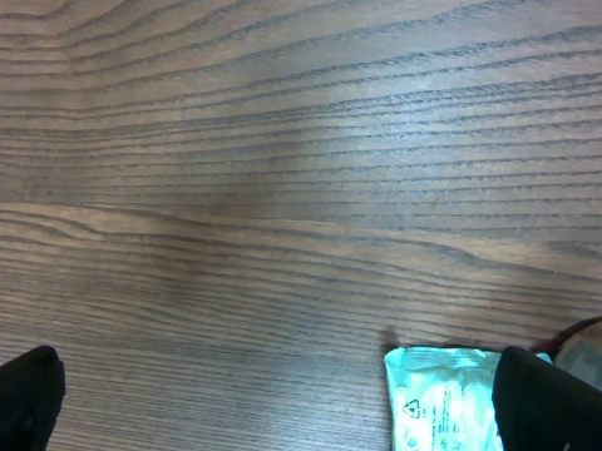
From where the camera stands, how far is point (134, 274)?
0.218m

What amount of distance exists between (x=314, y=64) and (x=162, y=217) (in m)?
0.110

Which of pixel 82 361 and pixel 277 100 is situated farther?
pixel 82 361

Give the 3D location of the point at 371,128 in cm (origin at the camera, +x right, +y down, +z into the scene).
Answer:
(3.4, -4.8, 20.3)

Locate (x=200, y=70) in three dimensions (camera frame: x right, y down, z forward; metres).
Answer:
(-0.051, -0.078, 0.201)

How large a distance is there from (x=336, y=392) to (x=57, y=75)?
0.226 metres

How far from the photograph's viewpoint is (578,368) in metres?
0.202

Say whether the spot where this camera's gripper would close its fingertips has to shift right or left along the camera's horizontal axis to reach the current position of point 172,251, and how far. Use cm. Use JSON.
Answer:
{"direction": "left", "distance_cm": 6.2}

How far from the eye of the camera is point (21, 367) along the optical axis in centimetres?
7.6

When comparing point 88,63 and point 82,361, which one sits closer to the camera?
point 88,63

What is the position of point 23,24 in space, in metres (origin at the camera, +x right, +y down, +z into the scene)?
(-0.144, -0.104, 0.199)

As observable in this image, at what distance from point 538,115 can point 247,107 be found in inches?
5.49

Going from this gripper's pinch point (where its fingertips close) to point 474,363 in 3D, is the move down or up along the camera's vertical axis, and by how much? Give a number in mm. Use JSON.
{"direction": "down", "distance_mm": 36}

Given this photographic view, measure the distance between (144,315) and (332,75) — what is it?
6.36 inches

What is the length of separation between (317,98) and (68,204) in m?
0.145

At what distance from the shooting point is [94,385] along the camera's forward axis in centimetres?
22.9

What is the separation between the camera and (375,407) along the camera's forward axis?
226 millimetres

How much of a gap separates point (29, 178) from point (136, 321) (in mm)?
98

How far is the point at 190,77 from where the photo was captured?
0.661 ft

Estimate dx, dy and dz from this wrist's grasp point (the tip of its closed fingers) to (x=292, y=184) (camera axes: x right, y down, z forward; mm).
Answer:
(3, -55, 114)

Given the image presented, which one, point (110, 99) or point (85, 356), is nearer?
point (110, 99)

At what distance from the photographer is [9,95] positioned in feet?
0.672

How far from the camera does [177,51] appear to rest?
0.200 m

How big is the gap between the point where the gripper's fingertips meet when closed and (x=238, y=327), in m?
0.131

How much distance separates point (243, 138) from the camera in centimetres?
20.5
